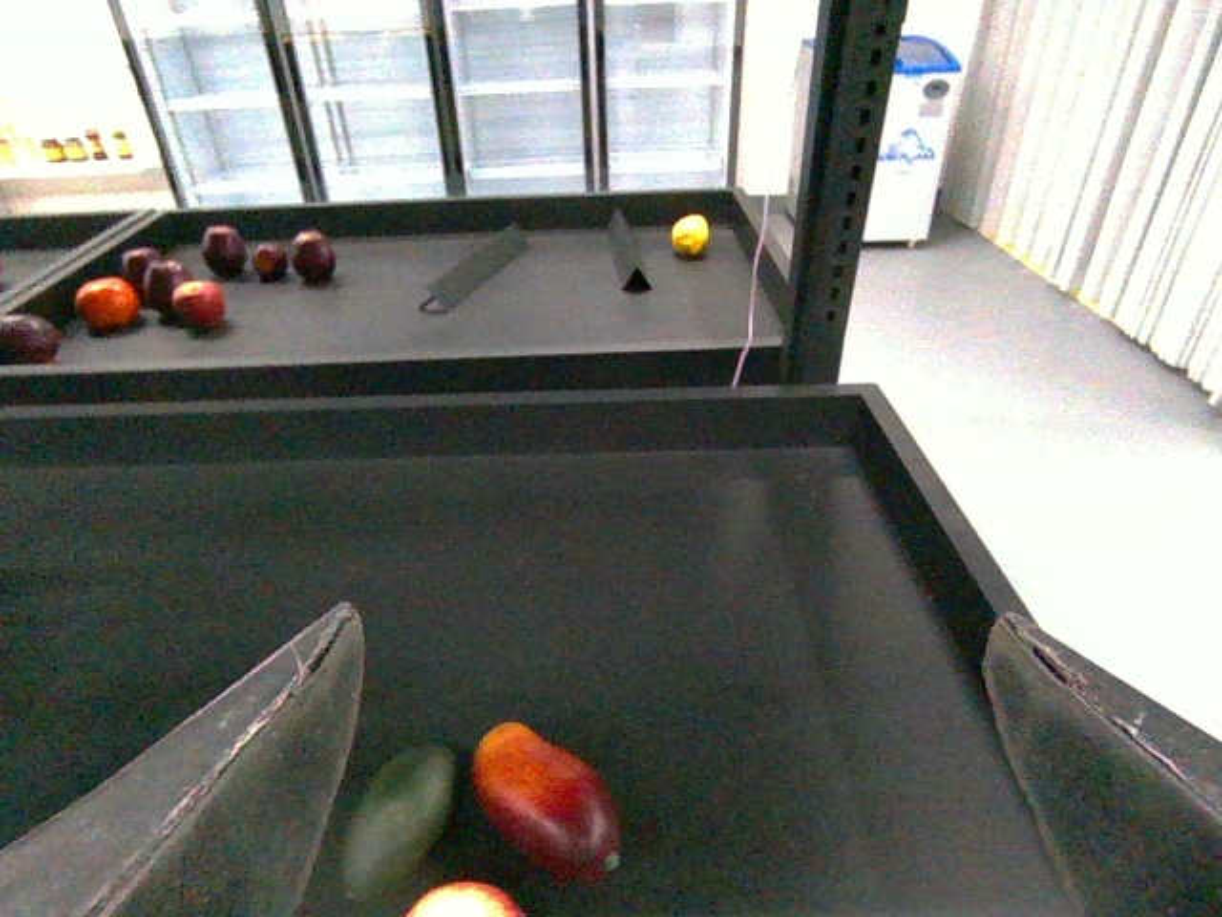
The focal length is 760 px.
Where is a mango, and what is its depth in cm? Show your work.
Position in the image: (547, 799)
Edges: (478, 745), (618, 861)
Span in pixels = sqrt((618 - 478)**2 + (861 - 745)**2) = 182 px
Real span ~ 11.6 cm
Distance from the camera = focal length * real span / span in pixels = 760 * 11.6 / 182 = 48.4 cm
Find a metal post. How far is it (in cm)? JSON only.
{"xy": [841, 193], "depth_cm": 74.4}
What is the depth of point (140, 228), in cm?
142.6
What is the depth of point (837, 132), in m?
0.708
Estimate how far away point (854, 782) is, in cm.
52.2
